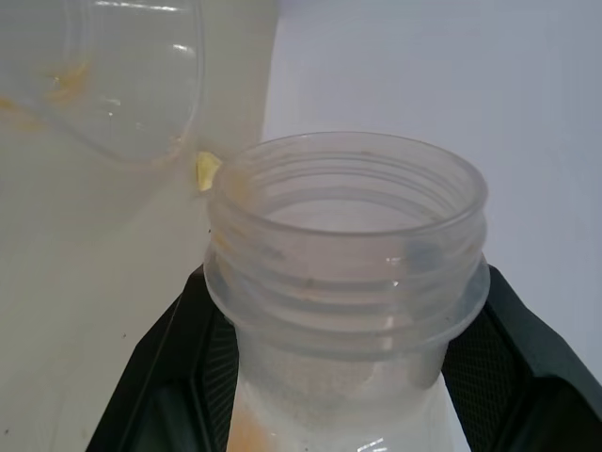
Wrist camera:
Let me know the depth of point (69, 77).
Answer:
approximately 9.3 in
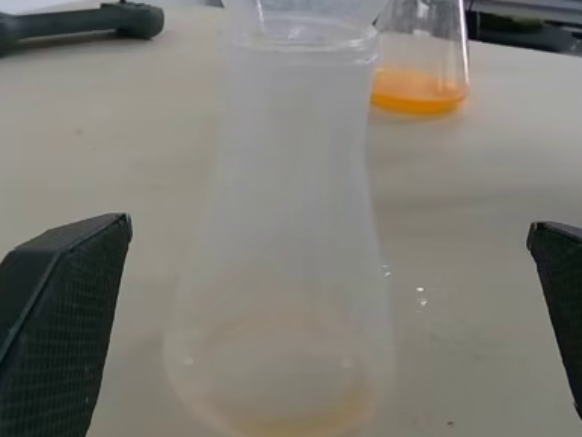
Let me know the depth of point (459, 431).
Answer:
approximately 8.2 in
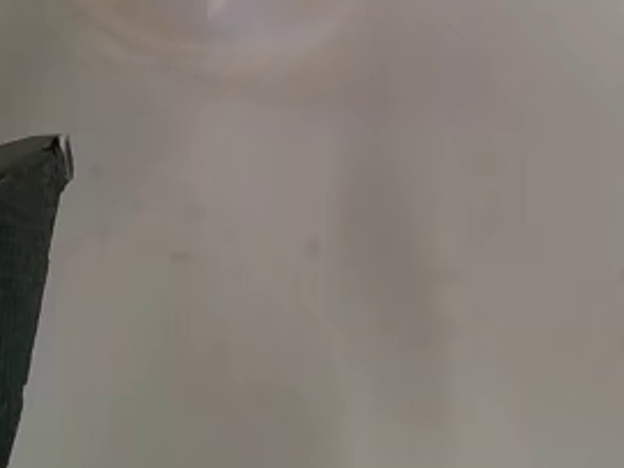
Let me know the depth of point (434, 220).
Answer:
approximately 8.6 in
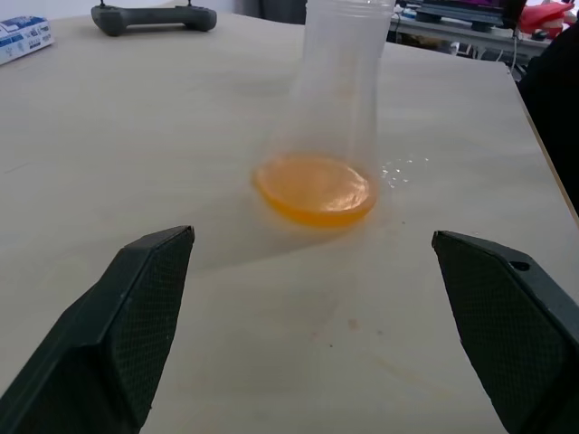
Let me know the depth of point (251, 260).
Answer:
approximately 7.8 in
